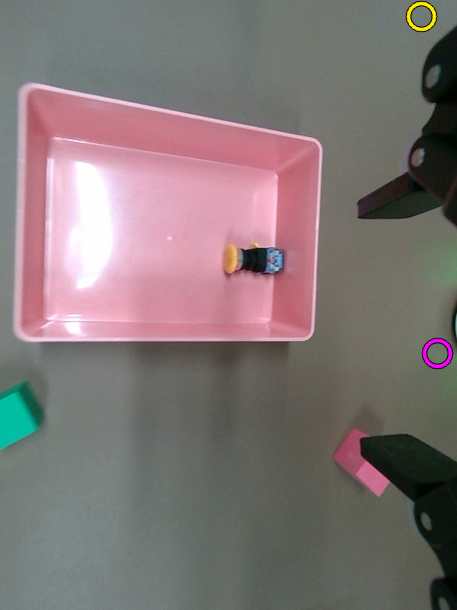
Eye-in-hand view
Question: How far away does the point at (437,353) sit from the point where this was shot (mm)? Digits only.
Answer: 647

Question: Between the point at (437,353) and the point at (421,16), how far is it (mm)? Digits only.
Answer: 561

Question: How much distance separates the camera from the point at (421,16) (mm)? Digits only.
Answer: 596

